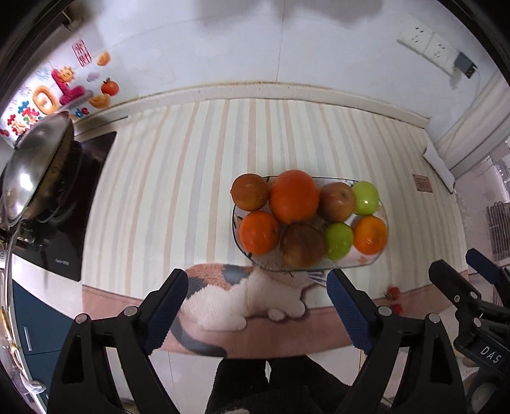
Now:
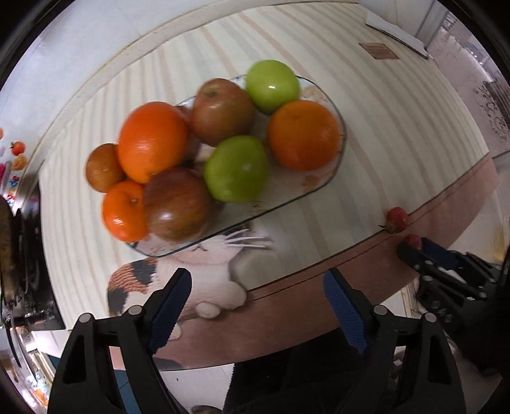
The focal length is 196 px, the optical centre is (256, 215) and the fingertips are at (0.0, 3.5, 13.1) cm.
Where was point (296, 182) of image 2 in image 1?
[356, 257]
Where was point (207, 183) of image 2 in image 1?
[324, 243]
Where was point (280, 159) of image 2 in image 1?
[356, 243]
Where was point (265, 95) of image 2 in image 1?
[361, 205]
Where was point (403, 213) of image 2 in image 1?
[398, 291]
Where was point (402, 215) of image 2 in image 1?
[397, 292]
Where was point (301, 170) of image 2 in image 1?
[361, 253]
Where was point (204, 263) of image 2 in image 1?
[288, 284]
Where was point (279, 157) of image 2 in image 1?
[356, 242]
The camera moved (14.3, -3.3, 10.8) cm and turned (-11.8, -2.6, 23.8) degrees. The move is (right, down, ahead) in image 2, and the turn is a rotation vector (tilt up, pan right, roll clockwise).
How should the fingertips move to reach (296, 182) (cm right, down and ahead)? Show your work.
In image 1: (356, 257)
Lens distortion: too large to triangulate
Estimated depth ≈ 17.5 cm
Right of the camera ≈ 3.7 cm
Down from the camera ≈ -3.1 cm
Offset = (right, down, depth) − fingertips = (3.7, -3.1, 17.5) − (0.0, 3.5, 13.1) = (3.7, -6.6, 4.4) cm
Between the fingers? no
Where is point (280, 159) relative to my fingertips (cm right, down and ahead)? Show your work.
In image 1: (356, 243)
Lens distortion: too large to triangulate
Estimated depth ≈ 15.8 cm
Right of the camera ≈ 2.0 cm
Down from the camera ≈ -4.7 cm
Offset = (right, down, depth) − fingertips = (2.0, -4.7, 15.8) − (0.0, 3.5, 13.1) = (2.0, -8.2, 2.7) cm
Between the fingers? no
